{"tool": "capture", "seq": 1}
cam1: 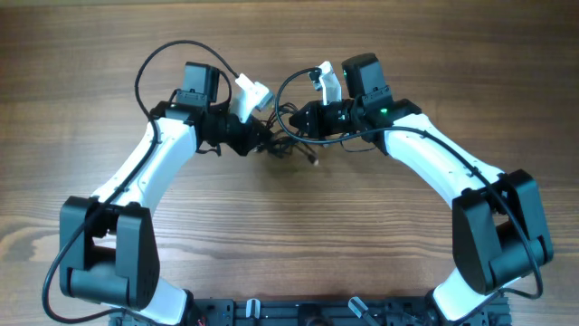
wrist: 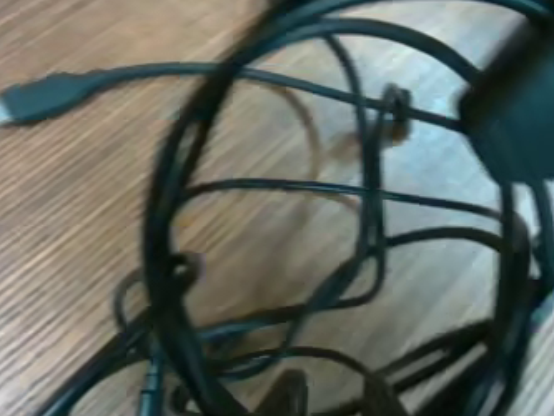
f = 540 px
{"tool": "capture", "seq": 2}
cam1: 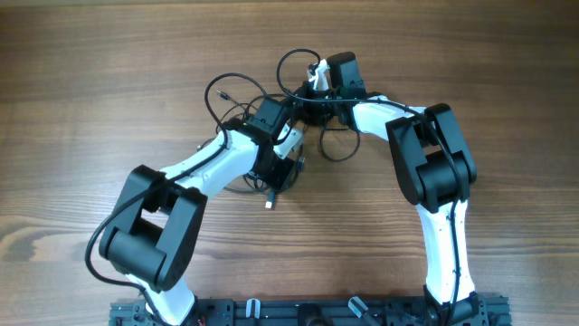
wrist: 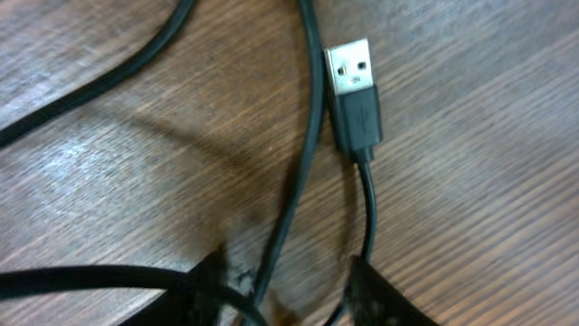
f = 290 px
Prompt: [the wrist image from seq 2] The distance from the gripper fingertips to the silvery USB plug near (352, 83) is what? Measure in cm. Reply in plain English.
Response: Straight-line range from the fingertips to the silvery USB plug near (352, 83): 6.1 cm.

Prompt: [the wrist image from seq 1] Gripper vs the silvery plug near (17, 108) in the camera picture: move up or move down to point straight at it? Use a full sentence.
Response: In the camera picture, the vertical way to aim at the silvery plug near (17, 108) is up.

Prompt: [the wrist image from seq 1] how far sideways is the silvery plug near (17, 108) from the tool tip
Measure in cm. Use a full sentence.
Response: For the fingers to line up with the silvery plug near (17, 108), the hand should shift 10.6 cm left.

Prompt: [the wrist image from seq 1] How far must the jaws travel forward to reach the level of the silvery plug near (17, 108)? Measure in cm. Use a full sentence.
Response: Measured along the approach axis, the fingertips are short of the silvery plug near (17, 108) by 10.2 cm.

